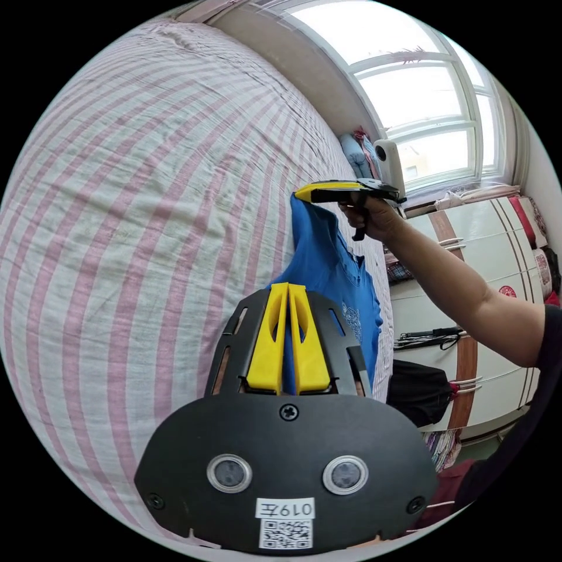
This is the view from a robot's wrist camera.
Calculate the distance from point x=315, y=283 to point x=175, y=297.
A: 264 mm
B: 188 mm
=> B
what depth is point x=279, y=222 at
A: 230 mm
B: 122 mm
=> A
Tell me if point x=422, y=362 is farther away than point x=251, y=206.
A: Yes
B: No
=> A
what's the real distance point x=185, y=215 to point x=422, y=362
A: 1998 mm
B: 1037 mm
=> A
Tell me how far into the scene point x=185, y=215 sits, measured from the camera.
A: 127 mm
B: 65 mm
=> A
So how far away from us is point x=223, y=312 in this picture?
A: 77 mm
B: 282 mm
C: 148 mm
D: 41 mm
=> C
